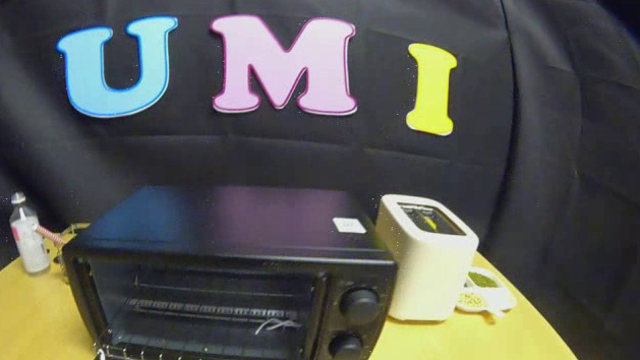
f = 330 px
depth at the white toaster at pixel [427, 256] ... 0.444 meters.
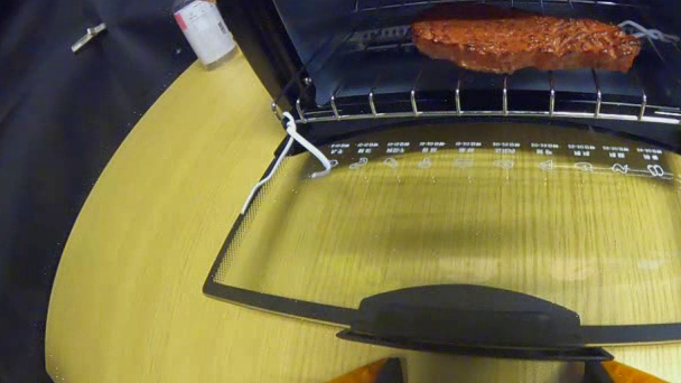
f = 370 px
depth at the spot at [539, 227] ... 0.160 meters.
